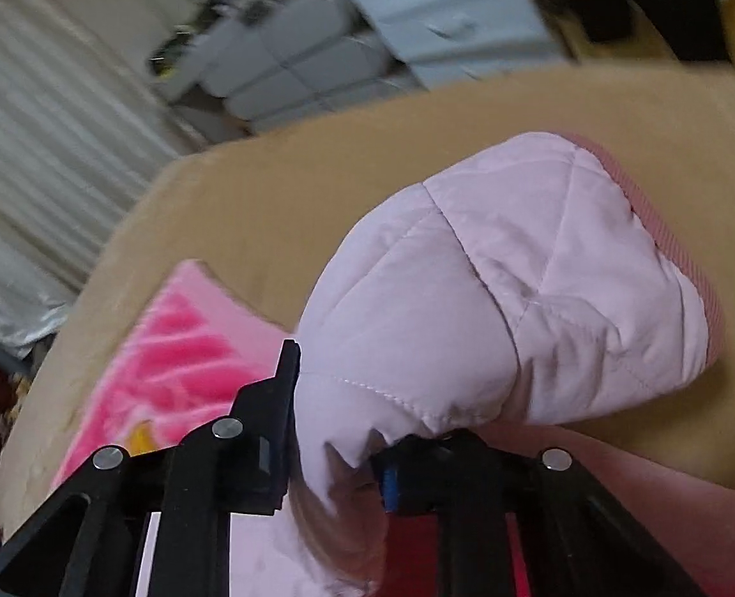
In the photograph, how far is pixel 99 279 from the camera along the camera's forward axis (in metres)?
1.020

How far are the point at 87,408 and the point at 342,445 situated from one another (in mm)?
632

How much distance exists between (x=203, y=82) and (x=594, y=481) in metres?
2.202

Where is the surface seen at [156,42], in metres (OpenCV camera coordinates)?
(-1.411, -1.714, 1.944)

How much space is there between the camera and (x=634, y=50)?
574 mm

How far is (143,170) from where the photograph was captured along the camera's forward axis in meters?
2.159

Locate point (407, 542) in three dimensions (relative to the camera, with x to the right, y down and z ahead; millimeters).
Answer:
(22, 121, 166)

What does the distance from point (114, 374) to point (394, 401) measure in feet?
1.819

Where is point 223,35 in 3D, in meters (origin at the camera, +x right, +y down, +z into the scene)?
(-0.681, -1.265, 1.487)

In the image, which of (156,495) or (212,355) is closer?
(156,495)

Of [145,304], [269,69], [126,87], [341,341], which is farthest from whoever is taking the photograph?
[126,87]

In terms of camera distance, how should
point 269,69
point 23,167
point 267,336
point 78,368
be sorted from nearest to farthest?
point 267,336 → point 78,368 → point 269,69 → point 23,167

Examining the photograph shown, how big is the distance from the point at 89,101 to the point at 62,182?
55.7cm

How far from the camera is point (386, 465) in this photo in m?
0.074

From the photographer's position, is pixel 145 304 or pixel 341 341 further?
pixel 145 304

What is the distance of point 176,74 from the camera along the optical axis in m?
1.739

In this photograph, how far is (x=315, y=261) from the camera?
1.161 feet

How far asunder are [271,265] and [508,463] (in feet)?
1.160

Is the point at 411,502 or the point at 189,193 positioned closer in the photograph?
the point at 411,502

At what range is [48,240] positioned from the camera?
1.809 m

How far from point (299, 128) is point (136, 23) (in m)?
2.431

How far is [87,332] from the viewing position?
818 mm

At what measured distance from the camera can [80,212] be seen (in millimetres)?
1924
